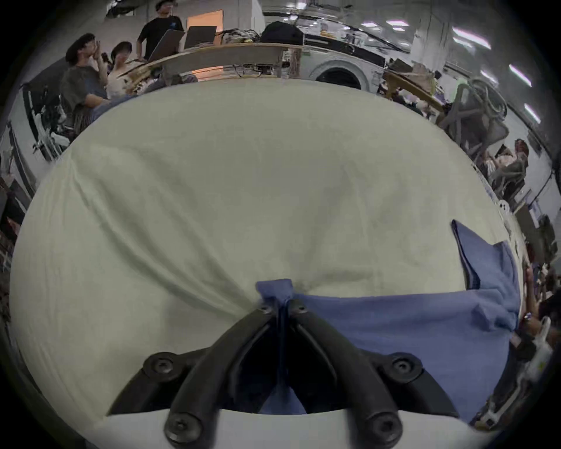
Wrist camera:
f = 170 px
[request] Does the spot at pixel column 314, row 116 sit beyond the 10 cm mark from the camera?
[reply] Yes.
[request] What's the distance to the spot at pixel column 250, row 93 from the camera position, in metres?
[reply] Approximately 0.320 m.
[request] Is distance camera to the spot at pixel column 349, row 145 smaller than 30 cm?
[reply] Yes.
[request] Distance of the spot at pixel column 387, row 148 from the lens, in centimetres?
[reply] Approximately 21.9 cm.
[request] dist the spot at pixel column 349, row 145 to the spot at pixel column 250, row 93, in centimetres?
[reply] Approximately 29.7 cm.
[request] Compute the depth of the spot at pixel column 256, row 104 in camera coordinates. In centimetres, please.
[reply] Approximately 26.3 cm.
